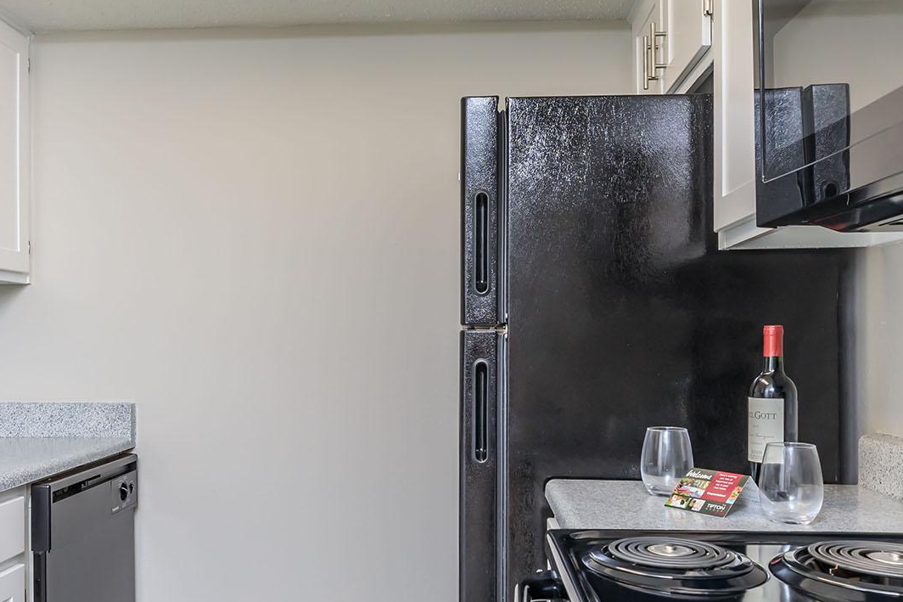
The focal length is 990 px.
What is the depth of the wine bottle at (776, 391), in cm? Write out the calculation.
Endpoints: (779, 325), (753, 476)
Physical size ≈ 27.7 cm
Size in the image = √((779 - 753)² + (476 - 325)²) = 153 px
Depth = focal length · physical size / size in the image = 990 · 27.7 / 153 = 179.2 cm
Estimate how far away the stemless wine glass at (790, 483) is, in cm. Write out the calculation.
Endpoints: (790, 441), (790, 524)
Physical size ≈ 11.9 cm
Size in the image = 524 - 441 = 83 px
Depth = focal length · physical size / size in the image = 990 · 11.9 / 83 = 141.9 cm
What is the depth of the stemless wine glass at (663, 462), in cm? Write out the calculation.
Endpoints: (666, 426), (666, 497)
Physical size ≈ 11.7 cm
Size in the image = 497 - 426 = 71 px
Depth = focal length · physical size / size in the image = 990 · 11.7 / 71 = 163.1 cm
